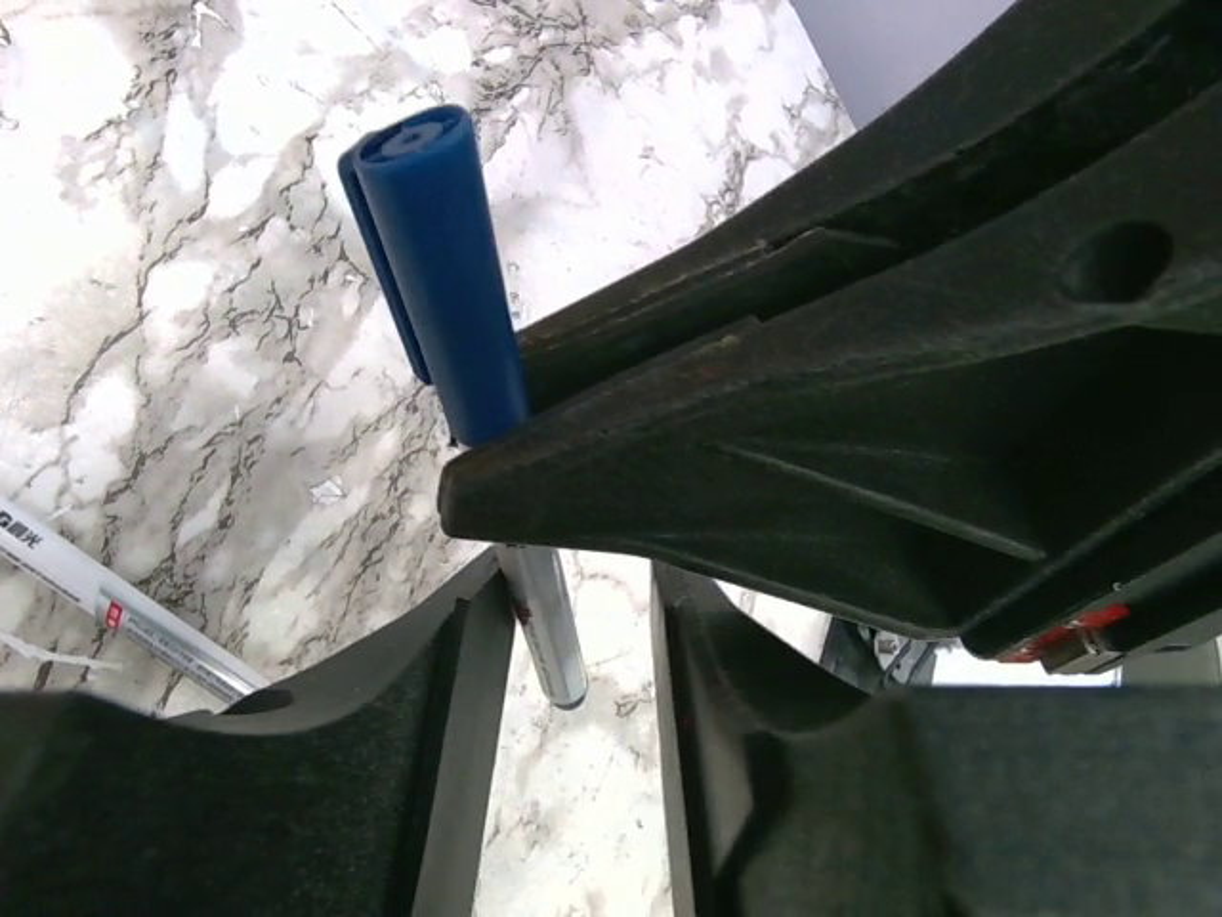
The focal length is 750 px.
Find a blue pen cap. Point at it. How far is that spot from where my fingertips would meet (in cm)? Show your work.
Where the fingertips would meet: at (581, 561), depth ≈ 14.9 cm
Blue pen cap: at (417, 167), depth ≈ 6.7 cm
Forward = object depth - fingertip depth = 6.7 - 14.9 = -8.2 cm
Right of the fingertips ≈ -1.1 cm
Down from the fingertips ≈ -4.5 cm
Straight-line distance = √(forward² + right² + down²) = √((-8.2)² + (-1.1)² + (-4.5)²) = 9.4 cm
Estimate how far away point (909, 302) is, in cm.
7.8
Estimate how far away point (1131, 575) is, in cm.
9.1
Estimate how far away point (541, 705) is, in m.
0.279
